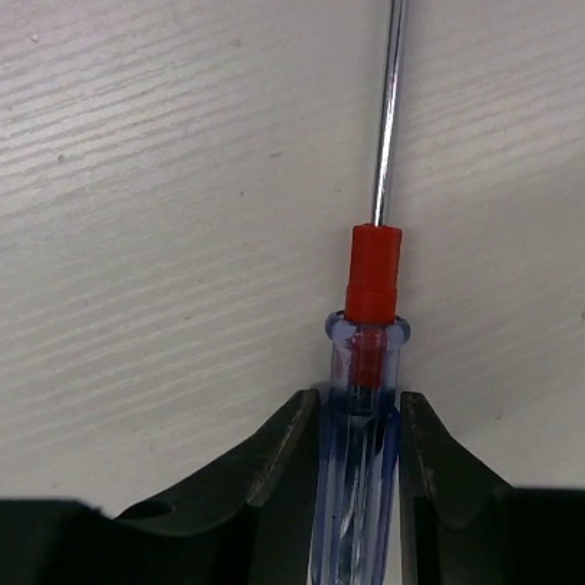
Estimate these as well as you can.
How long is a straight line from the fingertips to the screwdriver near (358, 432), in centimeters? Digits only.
0.9
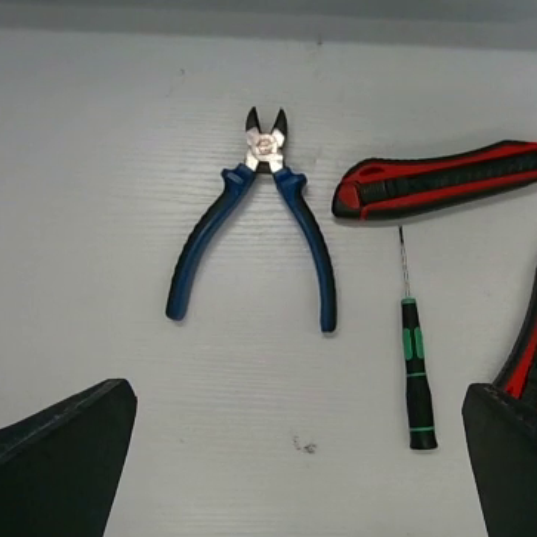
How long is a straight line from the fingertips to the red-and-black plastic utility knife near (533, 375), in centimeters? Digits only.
25.8
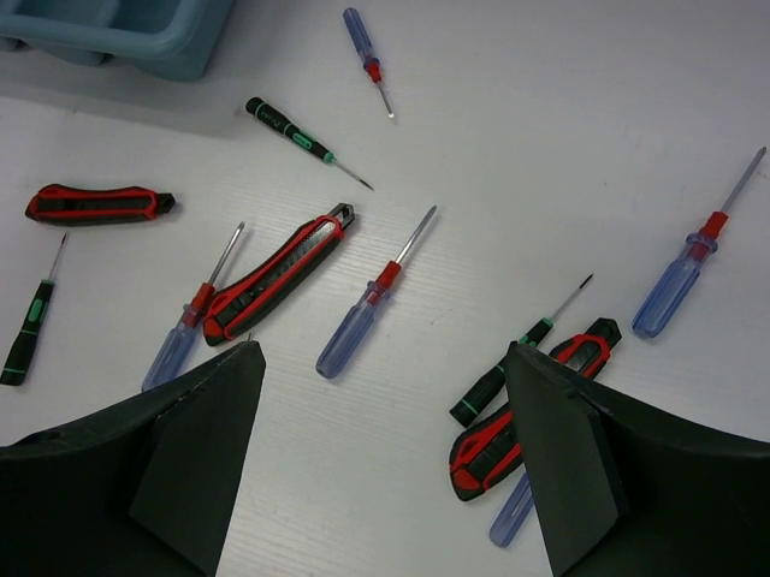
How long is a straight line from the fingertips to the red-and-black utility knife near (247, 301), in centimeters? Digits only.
25.1
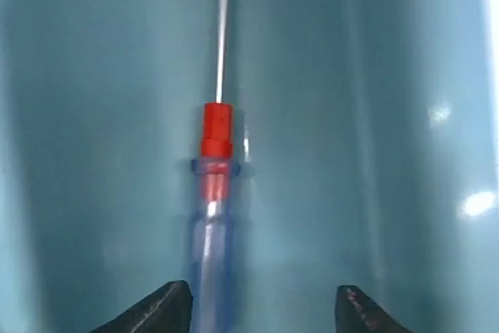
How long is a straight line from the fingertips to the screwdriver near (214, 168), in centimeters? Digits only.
6.8
